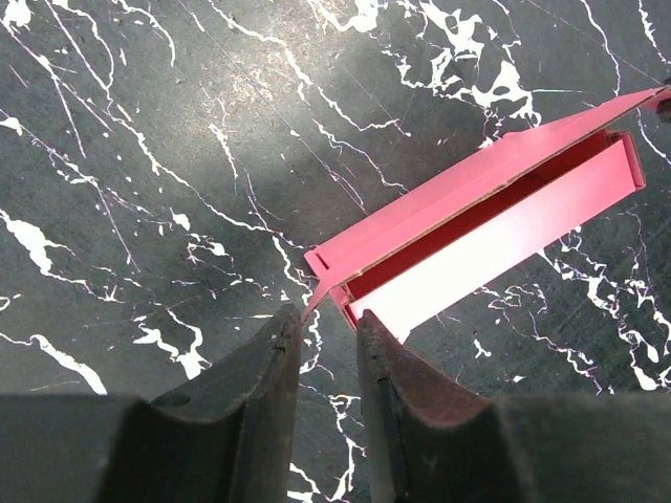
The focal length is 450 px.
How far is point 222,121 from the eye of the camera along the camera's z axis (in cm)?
21.6

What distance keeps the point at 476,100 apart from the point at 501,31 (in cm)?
3.6

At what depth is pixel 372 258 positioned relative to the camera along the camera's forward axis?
16.7 cm

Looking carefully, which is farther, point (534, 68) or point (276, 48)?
point (534, 68)

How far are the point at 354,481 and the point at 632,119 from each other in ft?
0.882

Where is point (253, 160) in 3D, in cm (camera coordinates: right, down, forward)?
(-4.0, -4.4, 22.2)

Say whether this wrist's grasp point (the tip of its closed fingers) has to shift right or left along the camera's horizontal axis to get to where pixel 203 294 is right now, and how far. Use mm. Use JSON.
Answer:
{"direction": "left", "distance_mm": 64}

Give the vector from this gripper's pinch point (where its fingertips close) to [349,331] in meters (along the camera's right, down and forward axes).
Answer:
(0.010, 0.025, 0.103)

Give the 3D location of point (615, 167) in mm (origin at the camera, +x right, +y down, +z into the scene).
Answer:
(106, -32, 171)

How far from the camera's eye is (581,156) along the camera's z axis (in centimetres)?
17.3

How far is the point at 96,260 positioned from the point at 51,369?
0.200 ft

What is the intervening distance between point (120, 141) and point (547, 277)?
0.244 metres

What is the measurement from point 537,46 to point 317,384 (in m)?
0.218

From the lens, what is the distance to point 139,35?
20.1cm

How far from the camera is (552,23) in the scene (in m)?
0.239

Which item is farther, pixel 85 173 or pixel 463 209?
pixel 85 173

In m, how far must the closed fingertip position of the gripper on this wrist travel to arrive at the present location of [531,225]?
0.087

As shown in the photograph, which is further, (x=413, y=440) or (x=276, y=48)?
(x=276, y=48)

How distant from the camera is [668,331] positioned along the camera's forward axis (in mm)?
298

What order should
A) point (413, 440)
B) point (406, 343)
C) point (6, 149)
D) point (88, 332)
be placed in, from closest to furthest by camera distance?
1. point (413, 440)
2. point (6, 149)
3. point (88, 332)
4. point (406, 343)

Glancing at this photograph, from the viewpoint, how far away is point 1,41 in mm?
191

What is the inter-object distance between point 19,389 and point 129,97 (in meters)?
0.153

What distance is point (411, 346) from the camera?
261 mm

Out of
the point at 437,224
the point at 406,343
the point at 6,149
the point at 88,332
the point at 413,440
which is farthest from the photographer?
the point at 406,343

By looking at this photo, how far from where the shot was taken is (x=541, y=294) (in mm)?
272

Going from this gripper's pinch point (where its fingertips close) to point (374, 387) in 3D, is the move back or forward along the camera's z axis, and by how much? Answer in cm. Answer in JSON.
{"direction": "back", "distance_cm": 6.8}

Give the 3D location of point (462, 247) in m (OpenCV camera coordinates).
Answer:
(0.048, -0.001, 0.172)
